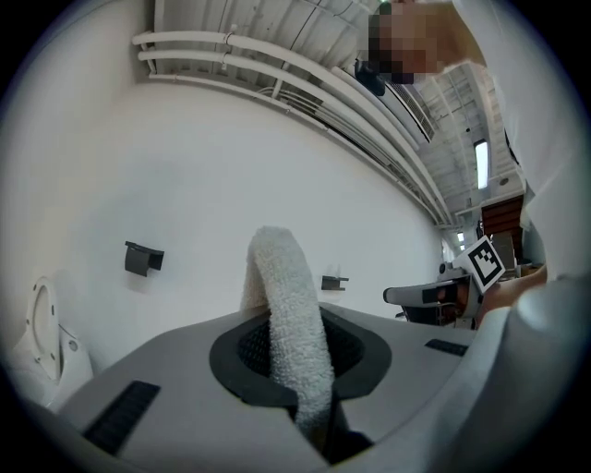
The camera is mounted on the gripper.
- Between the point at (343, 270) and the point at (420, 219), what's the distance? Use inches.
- 104.2 in
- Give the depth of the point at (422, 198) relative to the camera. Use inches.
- 87.5 in
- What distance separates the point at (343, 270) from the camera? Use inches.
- 42.8 in
